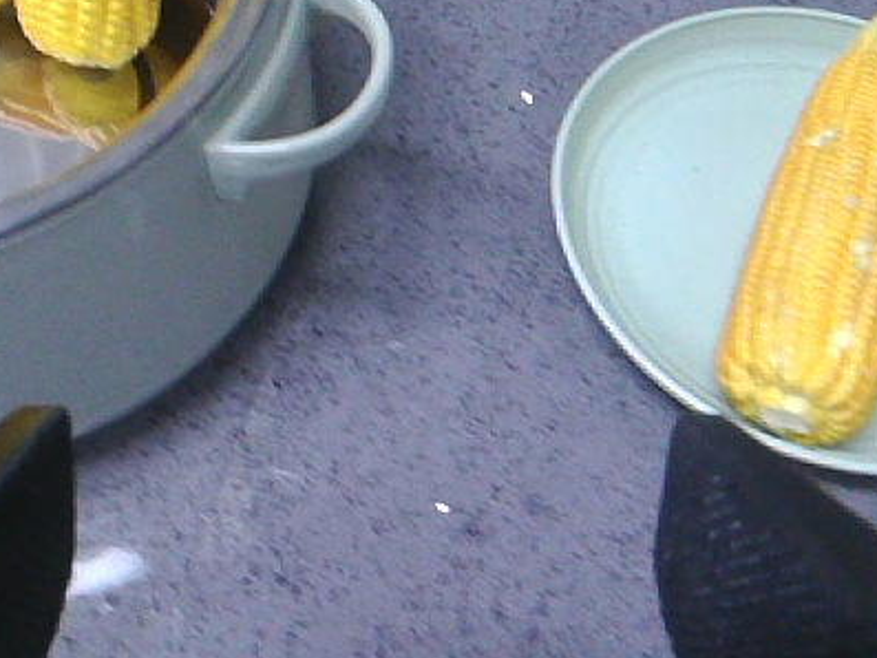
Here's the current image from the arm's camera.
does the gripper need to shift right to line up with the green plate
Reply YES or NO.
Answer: YES
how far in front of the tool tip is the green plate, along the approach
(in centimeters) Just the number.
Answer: 32.0
